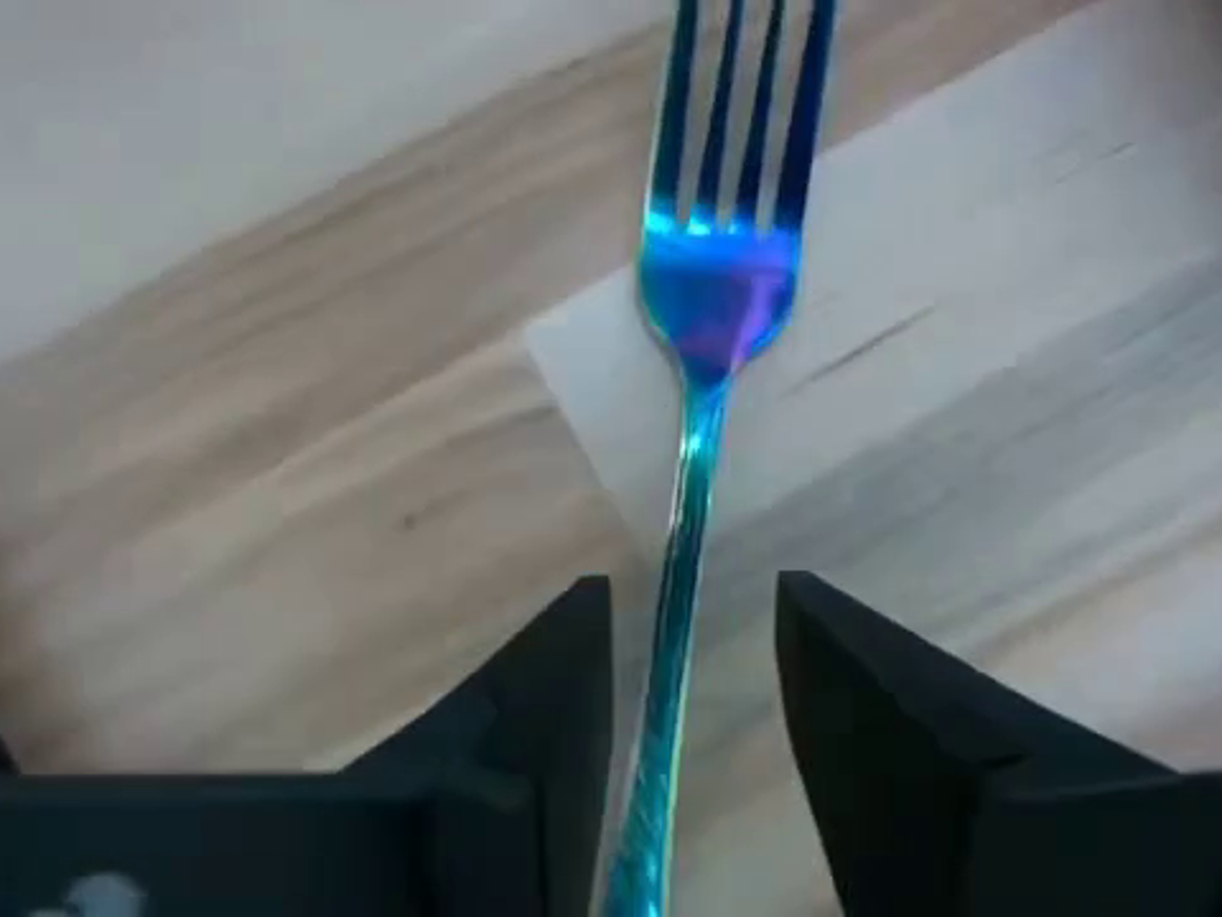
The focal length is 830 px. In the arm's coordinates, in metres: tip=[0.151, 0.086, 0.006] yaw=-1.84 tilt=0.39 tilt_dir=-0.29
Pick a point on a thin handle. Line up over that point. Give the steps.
Thin handle: at (640, 882)
Spot straight below the gripper: (680, 593)
Error right in the picture ≈ -0.006 m
Error up in the picture ≈ -0.044 m
Picture right, in the arm's axes = (cos(yaw), sin(yaw)) = (cos(-1.84), sin(-1.84)) = (-0.266, -0.964)
Picture up, in the arm's axes = (-sin(yaw), cos(yaw)) = (0.964, -0.266)
Move = error right * picture right + error up * picture up = -0.006 * (-0.266, -0.964) + (-0.044) * (0.964, -0.266) = (-0.041, 0.017) m
Goal = tip + move = (0.151, 0.086) + (-0.041, 0.017) = (0.110, 0.103) m
Distance to move = sqrt((-0.041)^2 + 0.017^2) = 0.044 m
Already lined up (within 0.02 m)? 0.044 >= 0.02, so no
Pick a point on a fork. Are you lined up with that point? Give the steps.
Fork: at (719, 266)
Spot straight below the gripper: (680, 593)
Error right in the picture ≈ 0.007 m
Error up in the picture ≈ 0.052 m
Picture right, in the arm's axes = (cos(yaw), sin(yaw)) = (cos(-1.84), sin(-1.84)) = (-0.266, -0.964)
Picture up, in the arm's axes = (-sin(yaw), cos(yaw)) = (0.964, -0.266)
Move = error right * picture right + error up * picture up = 0.007 * (-0.266, -0.964) + 0.052 * (0.964, -0.266) = (0.048, -0.021) m
Goal = tip + move = (0.151, 0.086) + (0.048, -0.021) = (0.199, 0.065) m
Distance to move = sqrt(0.048^2 + (-0.021)^2) = 0.052 m
Lined up (within 0.02 m)? 0.052 >= 0.02, so no
